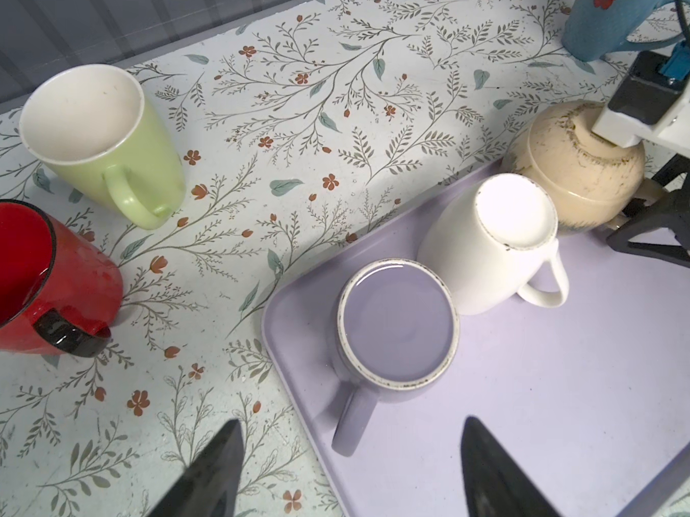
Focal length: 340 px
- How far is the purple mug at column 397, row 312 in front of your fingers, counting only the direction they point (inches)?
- 4.2 inches
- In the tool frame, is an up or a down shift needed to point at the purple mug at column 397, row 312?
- down
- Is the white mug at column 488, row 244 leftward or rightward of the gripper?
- right
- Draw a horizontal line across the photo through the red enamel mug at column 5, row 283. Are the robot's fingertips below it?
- yes
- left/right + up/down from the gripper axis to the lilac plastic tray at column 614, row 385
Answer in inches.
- 8.4 inches right and 5.2 inches down
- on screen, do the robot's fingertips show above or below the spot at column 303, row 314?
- below
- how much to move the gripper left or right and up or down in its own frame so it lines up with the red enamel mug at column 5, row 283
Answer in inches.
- 10.4 inches left and 2.2 inches down
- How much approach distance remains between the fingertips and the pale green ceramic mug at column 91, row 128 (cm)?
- 23.1 centimetres
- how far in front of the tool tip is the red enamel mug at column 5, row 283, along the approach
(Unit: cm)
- 16.5 centimetres
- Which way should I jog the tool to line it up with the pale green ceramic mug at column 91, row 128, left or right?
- left
